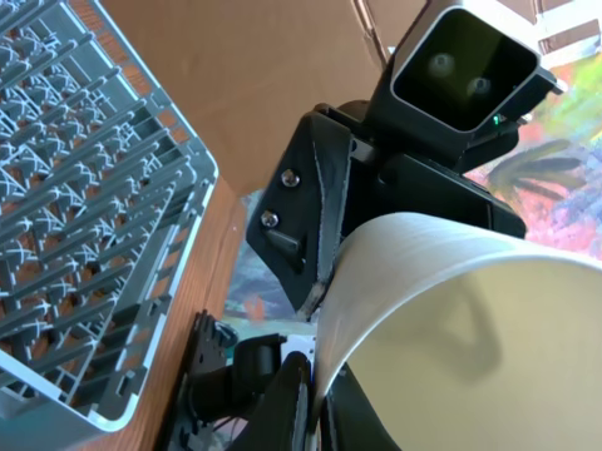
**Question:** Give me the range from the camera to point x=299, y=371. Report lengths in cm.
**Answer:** 8.1 cm

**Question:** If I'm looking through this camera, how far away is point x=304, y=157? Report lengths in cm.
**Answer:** 15.7 cm

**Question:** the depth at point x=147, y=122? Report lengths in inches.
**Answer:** 25.5 in

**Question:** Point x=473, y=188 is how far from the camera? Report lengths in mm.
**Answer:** 179 mm

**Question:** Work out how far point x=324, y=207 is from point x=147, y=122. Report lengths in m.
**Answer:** 0.589 m

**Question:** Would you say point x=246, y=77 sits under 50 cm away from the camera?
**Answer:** no

